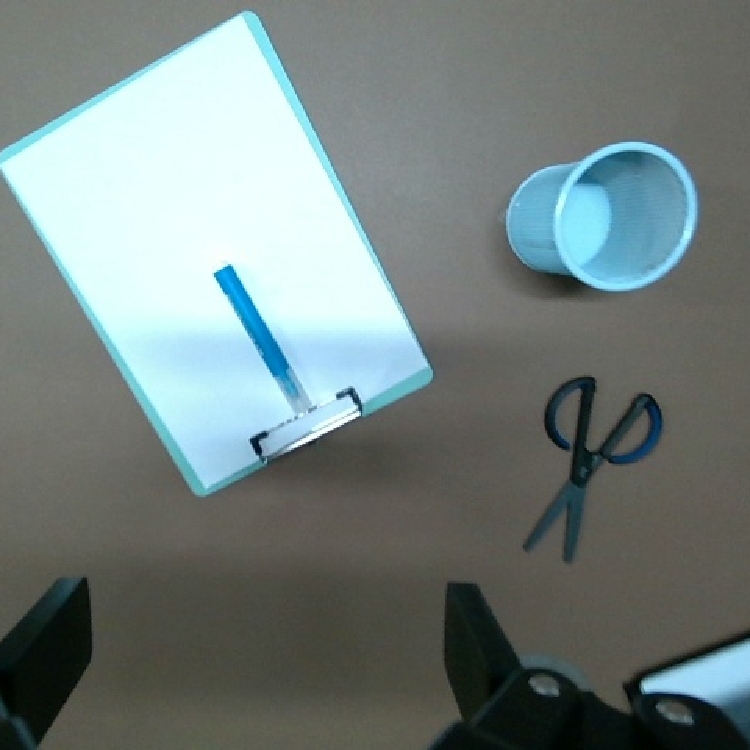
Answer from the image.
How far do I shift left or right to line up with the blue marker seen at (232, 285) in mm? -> 48 left
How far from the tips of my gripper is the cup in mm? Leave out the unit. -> 419
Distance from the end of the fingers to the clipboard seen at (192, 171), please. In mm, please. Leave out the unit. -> 370
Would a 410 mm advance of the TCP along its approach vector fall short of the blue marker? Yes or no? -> No
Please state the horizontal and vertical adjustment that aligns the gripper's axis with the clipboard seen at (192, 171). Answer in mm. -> 77 left / 180 up
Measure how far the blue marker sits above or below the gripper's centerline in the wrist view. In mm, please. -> 95 up
